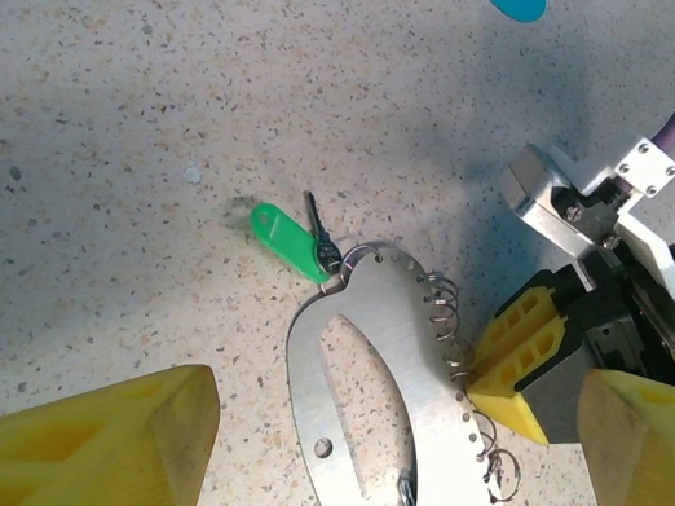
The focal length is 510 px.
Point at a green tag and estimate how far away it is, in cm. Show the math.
Position in the image: (277, 231)
Endpoints: (252, 210), (316, 263)
Size in pixels = sqrt((316 - 252)^2 + (263 - 210)^2) = 83 px
Actual size ≈ 3.8 cm
Depth = focal length * actual size / size in pixels = 510 * 3.8 / 83 = 23.3 cm
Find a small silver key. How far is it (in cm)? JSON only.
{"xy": [329, 256], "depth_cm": 23.9}
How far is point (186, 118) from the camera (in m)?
0.228
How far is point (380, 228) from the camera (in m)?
0.265
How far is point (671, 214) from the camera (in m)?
0.416
